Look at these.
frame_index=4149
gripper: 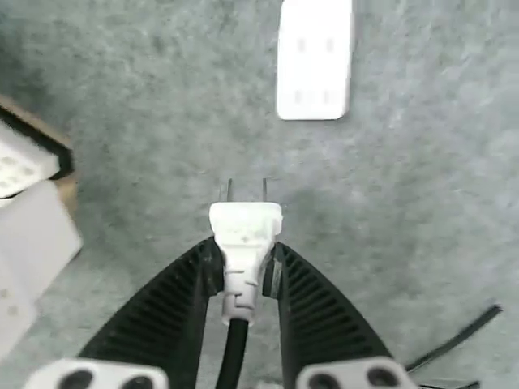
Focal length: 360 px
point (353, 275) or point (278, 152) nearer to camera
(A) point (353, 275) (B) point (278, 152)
(B)

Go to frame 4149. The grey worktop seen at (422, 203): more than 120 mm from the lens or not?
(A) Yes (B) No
(A)

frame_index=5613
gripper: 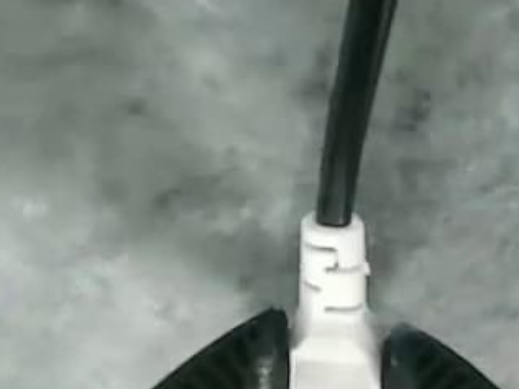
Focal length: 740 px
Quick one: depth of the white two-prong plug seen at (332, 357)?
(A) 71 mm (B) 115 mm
(B)

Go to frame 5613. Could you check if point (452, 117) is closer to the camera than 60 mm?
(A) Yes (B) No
(B)

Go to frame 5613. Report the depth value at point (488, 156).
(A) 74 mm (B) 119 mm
(B)

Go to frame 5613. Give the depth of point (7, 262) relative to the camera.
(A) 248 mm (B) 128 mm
(B)

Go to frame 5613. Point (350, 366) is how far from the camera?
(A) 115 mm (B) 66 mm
(A)

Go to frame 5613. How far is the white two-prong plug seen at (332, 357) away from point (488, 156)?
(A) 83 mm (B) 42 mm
(B)

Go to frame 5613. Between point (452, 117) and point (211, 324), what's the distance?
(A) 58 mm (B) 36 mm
(A)

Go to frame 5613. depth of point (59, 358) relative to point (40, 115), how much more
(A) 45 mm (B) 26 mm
(B)

